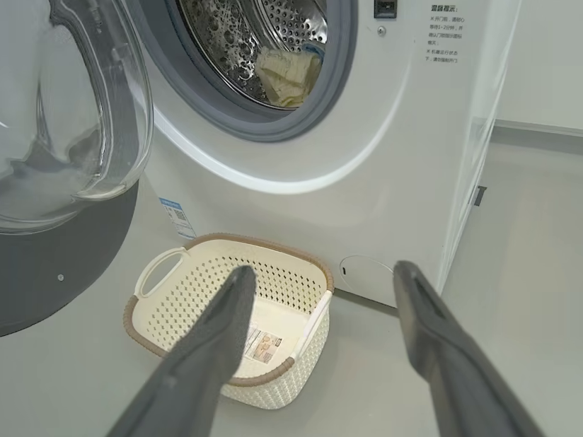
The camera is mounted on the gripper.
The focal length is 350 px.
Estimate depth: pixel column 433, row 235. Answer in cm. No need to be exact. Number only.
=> 43
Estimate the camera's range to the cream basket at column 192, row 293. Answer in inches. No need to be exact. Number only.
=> 25
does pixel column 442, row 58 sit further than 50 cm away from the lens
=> No
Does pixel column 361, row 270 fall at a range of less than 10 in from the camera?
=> No
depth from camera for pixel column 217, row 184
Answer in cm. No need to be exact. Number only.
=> 61
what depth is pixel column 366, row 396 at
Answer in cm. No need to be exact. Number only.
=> 50
